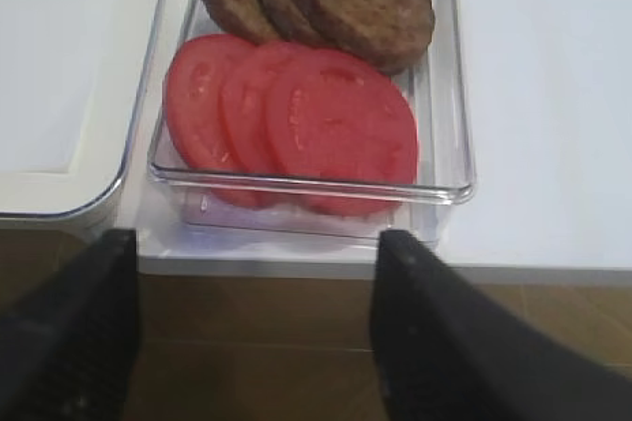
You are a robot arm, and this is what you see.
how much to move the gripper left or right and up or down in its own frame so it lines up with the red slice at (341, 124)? Move 40 mm to the right and 38 mm down.
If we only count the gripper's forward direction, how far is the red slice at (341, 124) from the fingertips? The red slice at (341, 124) is 186 mm ahead.
